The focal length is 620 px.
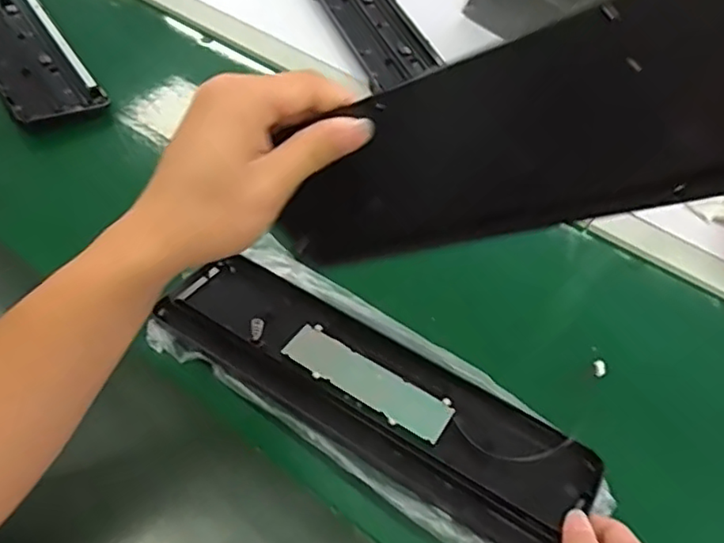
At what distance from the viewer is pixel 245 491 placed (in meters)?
0.438

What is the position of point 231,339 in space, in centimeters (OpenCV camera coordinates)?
(-11.0, 5.7, 51.0)

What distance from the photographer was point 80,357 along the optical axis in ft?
1.054

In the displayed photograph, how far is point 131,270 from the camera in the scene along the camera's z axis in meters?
0.308

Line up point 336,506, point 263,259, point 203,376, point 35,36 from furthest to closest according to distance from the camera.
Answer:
point 35,36
point 263,259
point 203,376
point 336,506

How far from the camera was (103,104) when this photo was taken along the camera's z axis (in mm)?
687

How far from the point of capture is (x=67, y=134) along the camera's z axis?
68.0 centimetres

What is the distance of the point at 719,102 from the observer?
264 millimetres

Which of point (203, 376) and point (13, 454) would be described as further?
point (203, 376)

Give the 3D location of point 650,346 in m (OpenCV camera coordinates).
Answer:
(0.254, 0.068, 0.577)

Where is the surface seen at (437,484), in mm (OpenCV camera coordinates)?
(53, 154, 448)

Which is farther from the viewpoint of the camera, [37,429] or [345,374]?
[345,374]

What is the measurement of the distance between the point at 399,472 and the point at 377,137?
0.806 ft

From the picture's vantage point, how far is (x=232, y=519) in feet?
1.399

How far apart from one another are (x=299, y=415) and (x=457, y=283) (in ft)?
0.693

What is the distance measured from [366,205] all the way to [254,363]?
0.192 m

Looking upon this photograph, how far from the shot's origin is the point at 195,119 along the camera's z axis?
1.019ft

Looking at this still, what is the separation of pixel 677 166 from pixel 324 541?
1.030ft

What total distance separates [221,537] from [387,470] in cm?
12.7

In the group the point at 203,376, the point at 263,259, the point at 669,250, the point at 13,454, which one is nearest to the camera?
the point at 13,454

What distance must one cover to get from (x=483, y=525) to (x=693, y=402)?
24.0 cm

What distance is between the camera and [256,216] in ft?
1.060

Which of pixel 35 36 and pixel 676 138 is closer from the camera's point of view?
pixel 676 138
